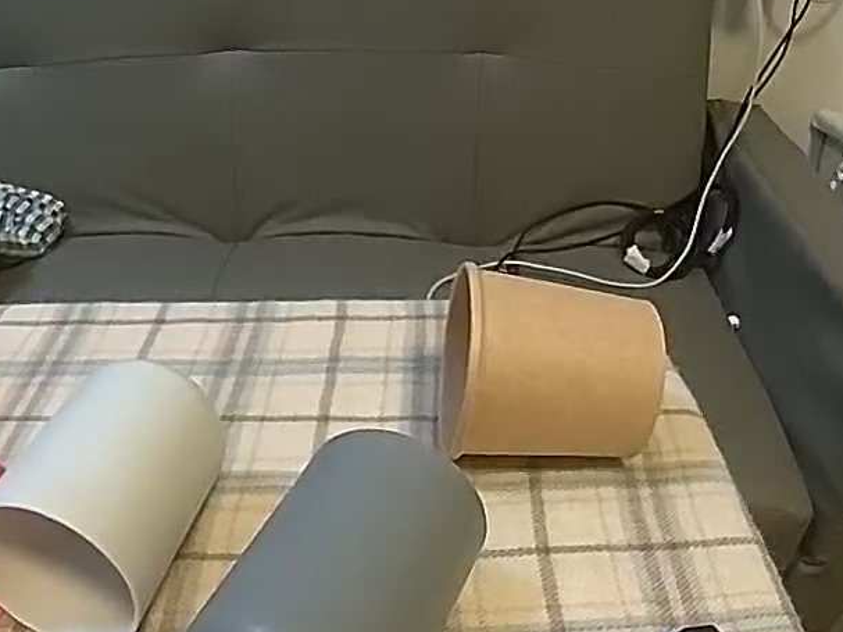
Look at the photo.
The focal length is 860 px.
1. Because of the white cup @ x=92, y=507, which side of the frame is the risky lane, right or left?
left
2. If the white cup @ x=92, y=507 and the brown paper cup @ x=547, y=368 swapped places, which one would move rightward in the picture, the brown paper cup @ x=547, y=368 or the white cup @ x=92, y=507?
the white cup
